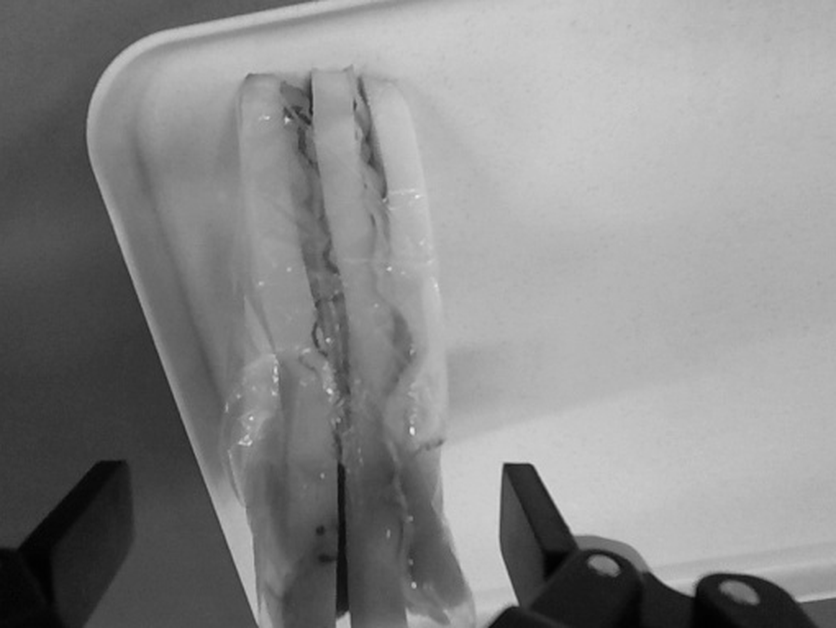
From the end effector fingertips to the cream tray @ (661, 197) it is 0.143 metres.
